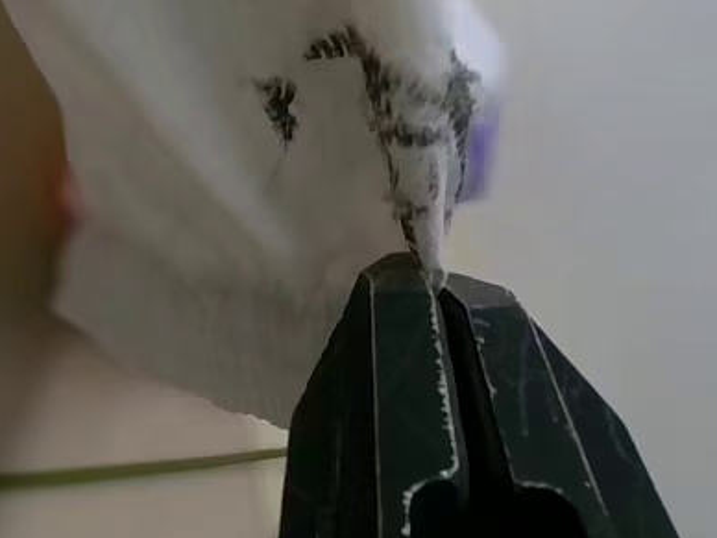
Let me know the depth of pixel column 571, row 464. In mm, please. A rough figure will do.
About 61 millimetres.
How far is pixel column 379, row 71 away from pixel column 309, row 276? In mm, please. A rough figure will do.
About 41 millimetres.
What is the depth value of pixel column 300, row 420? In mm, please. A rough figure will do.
About 70 millimetres.
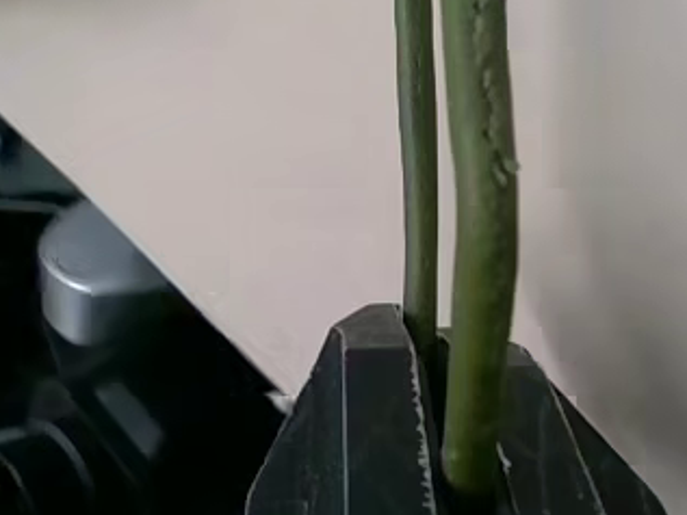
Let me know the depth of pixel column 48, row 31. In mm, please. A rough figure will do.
About 231 millimetres.
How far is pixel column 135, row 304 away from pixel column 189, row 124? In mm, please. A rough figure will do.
About 222 millimetres.
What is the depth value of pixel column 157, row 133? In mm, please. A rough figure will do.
About 200 millimetres.
